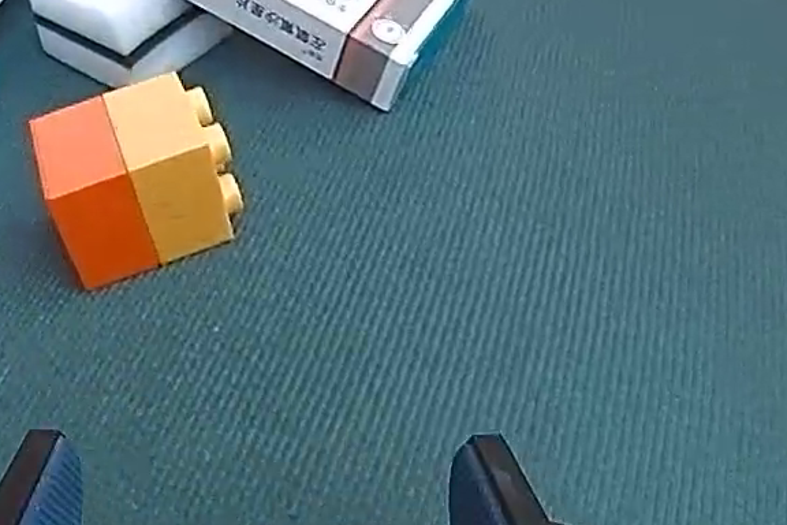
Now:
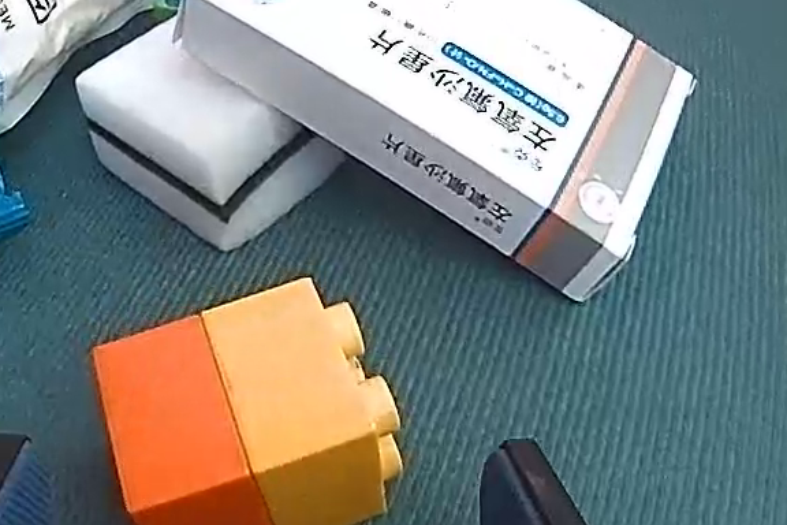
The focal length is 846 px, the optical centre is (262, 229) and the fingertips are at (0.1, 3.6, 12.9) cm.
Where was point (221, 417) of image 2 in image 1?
[110, 146]
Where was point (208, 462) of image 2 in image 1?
[98, 170]
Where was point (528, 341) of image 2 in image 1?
[343, 138]
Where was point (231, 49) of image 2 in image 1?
out of view
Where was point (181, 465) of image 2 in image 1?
[81, 174]
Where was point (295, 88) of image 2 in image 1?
out of view
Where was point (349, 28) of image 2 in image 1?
out of view
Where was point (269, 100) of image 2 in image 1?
out of view
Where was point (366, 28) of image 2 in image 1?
out of view
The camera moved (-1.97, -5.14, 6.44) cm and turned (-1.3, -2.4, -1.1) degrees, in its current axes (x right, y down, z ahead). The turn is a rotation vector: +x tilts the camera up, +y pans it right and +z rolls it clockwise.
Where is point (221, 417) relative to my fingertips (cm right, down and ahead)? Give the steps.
Same point in image 1: (110, 146)
Lens distortion: small
Without the rotation = (110, 146) rotated by (1.3, 2.4, 1.1) degrees = (148, 125)
Parallax in y = 125 - 417 = -292 px
Pixels from centre = 125 - 229 = -104 px
Depth = (focal length × move down - pixels from centre × move ahead) / parallax = (846 × (-5.14) - (-104) × 6.44) / (-292) = (-4348.44 - (-669.76)) / (-292) = -3678.68 / (-292) = 12.6 cm
Right of the camera = (x - centre x) × depth / focal length = (221 - 262) × 12.6 / 846 = -0.6 cm
Down from the camera = (y - centre y) × depth / focal length = (417 - 229) × 12.6 / 846 = 2.8 cm
Offset = (right, down, depth) - fingertips = (-0.6, 2.8, 12.6) - (0.1, 3.6, 12.9) = (-0.7, -0.8, -0.3) cm
Between the fingers? yes
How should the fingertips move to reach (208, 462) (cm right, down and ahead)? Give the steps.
Same point in image 1: (98, 170)
Lens distortion: small
Without the rotation = (98, 170) rotated by (1.3, 2.4, 1.1) degrees = (136, 148)
Parallax in y = 148 - 462 = -314 px
Pixels from centre = 148 - 229 = -81 px
Depth = (focal length × move down - pixels from centre × move ahead) / parallax = (846 × (-5.14) - (-81) × 6.44) / (-314) = (-4348.44 - (-521.64)) / (-314) = -3826.8 / (-314) = 12.2 cm
Right of the camera = (x - centre x) × depth / focal length = (208 - 262) × 12.2 / 846 = -0.8 cm
Down from the camera = (y - centre y) × depth / focal length = (462 - 229) × 12.2 / 846 = 3.4 cm
Offset = (right, down, depth) - fingertips = (-0.8, 3.4, 12.2) - (0.1, 3.6, 12.9) = (-0.9, -0.2, -0.7) cm
Between the fingers? yes
